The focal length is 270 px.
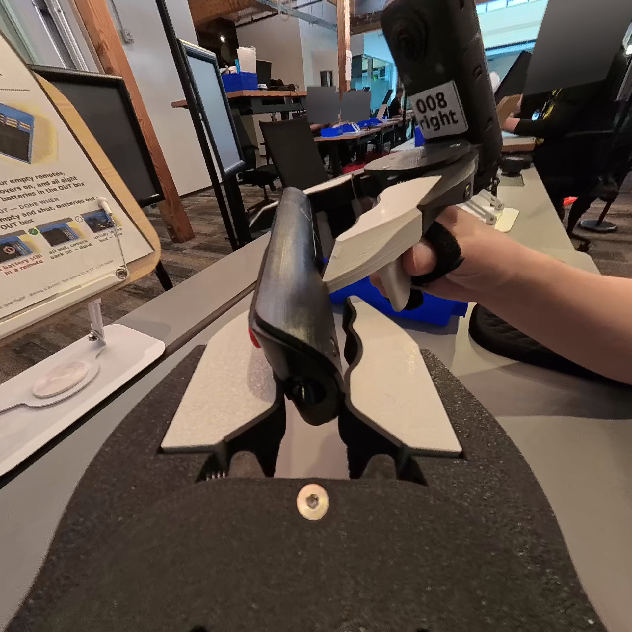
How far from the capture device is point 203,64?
0.76 meters

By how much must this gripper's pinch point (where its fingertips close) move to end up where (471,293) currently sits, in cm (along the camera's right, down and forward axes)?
(13.7, -1.2, 8.8)

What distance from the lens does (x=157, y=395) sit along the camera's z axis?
0.07 metres

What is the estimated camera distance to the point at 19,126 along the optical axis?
265 mm

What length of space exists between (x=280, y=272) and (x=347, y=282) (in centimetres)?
3.5

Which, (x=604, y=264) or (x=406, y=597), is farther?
(x=604, y=264)

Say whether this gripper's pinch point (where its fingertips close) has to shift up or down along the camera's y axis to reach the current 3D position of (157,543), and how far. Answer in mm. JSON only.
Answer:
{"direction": "down", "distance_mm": 45}

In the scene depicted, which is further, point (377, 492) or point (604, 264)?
point (604, 264)

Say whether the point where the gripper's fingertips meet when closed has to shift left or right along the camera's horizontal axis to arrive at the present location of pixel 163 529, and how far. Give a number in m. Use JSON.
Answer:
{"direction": "left", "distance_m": 0.025}

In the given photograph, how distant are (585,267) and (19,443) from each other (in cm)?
87.7

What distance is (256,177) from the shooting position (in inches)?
114.81

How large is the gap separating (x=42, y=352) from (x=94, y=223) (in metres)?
1.92

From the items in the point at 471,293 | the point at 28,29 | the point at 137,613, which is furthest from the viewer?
the point at 28,29

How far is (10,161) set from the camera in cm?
25.9

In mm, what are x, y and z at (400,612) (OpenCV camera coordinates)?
(12, 42, 38)

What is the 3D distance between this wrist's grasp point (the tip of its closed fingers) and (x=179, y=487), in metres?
0.10

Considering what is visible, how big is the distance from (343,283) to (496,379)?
11.94 inches

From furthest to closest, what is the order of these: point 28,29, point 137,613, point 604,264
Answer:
1. point 28,29
2. point 604,264
3. point 137,613

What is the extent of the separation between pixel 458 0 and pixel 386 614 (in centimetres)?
22.5

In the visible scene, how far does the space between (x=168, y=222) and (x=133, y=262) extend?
2.94 meters

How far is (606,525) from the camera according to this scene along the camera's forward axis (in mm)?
202

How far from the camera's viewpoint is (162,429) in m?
0.07

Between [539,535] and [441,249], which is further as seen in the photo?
[441,249]

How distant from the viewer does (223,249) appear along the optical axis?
265.5 centimetres

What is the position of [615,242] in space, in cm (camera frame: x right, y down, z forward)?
(230.7, -57.0, 204.4)

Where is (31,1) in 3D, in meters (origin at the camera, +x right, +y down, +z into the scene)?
(-2.702, -2.990, 2.521)

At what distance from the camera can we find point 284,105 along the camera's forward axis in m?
2.38
